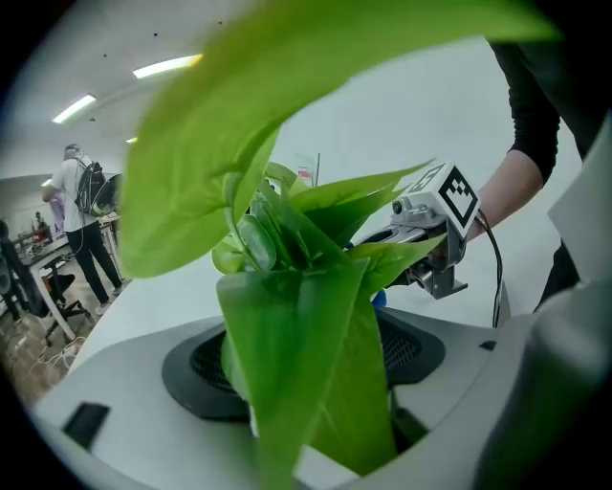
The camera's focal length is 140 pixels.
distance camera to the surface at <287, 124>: 81.1 in.
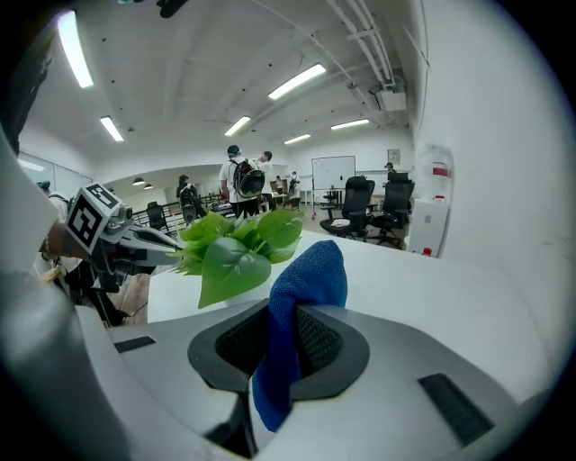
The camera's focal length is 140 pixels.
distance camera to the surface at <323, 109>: 130.2 in.
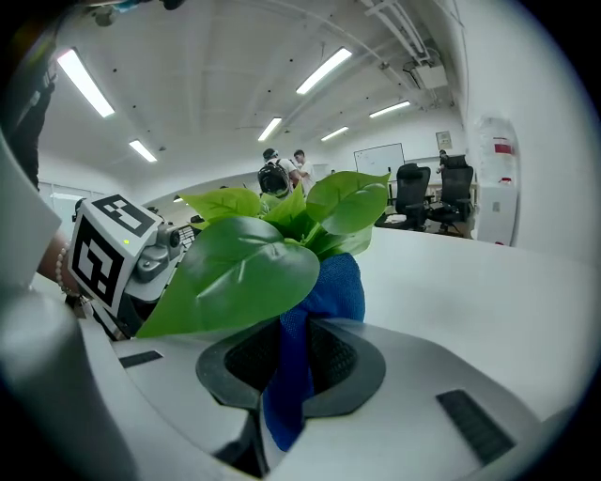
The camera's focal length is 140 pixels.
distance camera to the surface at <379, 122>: 145.4 in.
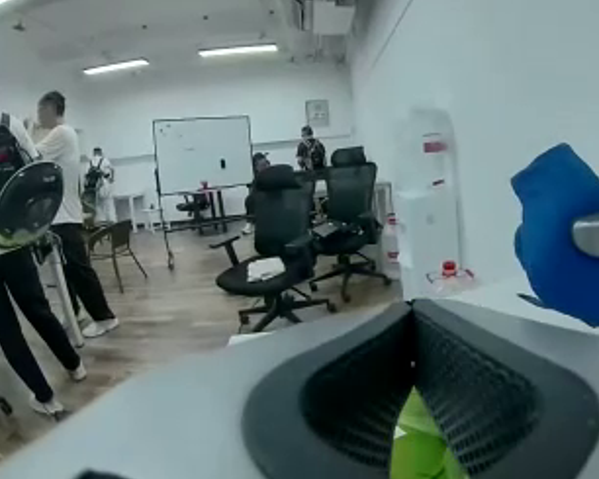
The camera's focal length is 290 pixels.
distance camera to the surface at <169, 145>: 139.8 in.
